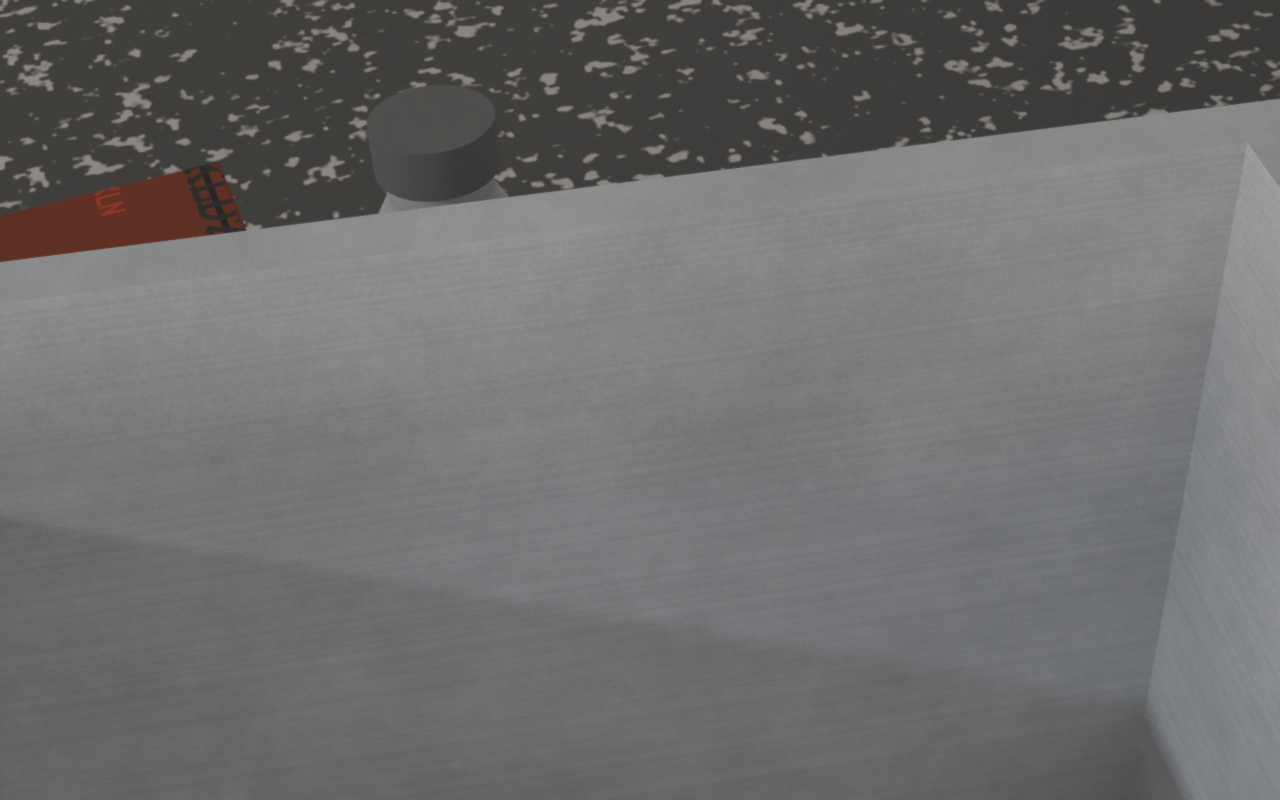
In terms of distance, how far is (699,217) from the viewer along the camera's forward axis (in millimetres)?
364

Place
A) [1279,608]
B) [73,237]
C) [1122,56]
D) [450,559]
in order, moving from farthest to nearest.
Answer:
[1122,56] → [73,237] → [450,559] → [1279,608]

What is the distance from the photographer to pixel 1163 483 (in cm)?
43.0

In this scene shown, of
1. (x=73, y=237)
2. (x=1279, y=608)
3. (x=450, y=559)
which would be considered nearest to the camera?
(x=1279, y=608)

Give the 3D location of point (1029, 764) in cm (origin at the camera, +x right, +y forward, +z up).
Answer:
(10.1, 49.0, -9.4)

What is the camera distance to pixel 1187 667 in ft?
1.46

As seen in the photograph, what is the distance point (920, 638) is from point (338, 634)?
0.451 ft

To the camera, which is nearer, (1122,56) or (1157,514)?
(1157,514)

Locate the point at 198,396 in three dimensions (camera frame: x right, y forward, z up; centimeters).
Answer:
(-8.7, 37.4, 0.1)

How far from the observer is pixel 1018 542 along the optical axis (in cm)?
43.5

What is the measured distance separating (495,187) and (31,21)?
1.722ft

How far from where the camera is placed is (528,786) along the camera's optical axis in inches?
18.36

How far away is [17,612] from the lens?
405 mm

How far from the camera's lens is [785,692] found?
18.01 inches

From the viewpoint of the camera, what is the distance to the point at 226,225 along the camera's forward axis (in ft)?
1.59

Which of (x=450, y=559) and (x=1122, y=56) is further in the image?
(x=1122, y=56)

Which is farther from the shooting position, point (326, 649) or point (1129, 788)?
point (1129, 788)

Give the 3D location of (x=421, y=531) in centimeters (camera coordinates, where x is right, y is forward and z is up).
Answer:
(-4.7, 40.6, -2.8)

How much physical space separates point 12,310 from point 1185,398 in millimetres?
244

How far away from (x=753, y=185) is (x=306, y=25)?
0.55m

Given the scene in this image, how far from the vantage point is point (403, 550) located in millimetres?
409

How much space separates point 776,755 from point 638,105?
400 mm

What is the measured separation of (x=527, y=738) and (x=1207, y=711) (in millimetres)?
159
